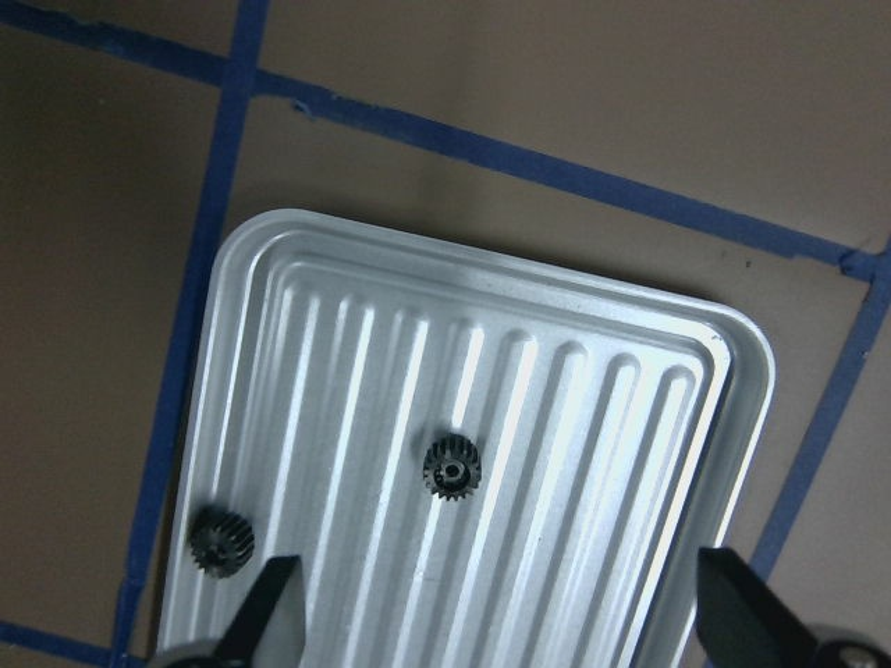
- the small black toothed bearing gear at <453, 473> forward offset from the fingertips along the gripper's axis: 7.6cm
- TCP lateral offset to the small black toothed bearing gear at <453, 473>: Left: 1.0cm
